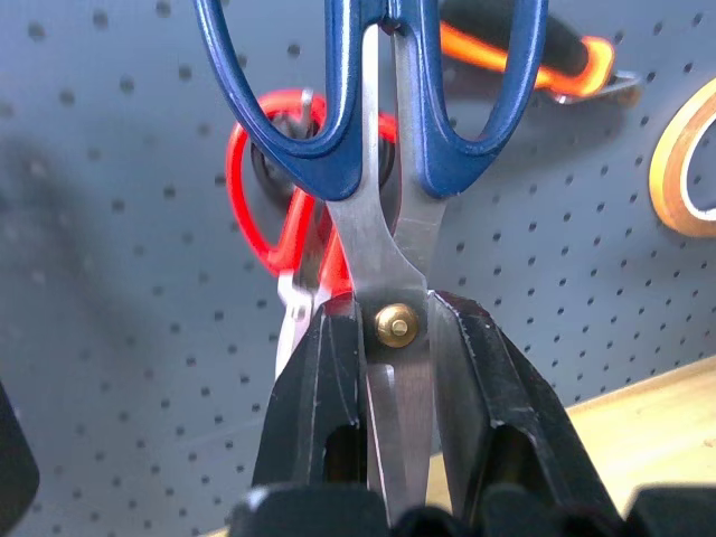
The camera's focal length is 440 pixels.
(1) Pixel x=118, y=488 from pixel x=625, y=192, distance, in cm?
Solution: 38 cm.
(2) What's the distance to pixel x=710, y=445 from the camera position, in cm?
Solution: 31 cm.
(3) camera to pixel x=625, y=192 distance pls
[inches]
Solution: 11 in.
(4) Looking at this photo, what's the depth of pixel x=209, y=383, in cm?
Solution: 26 cm.
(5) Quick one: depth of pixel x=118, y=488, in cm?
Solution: 28 cm.
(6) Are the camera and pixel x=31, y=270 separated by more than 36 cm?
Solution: No.
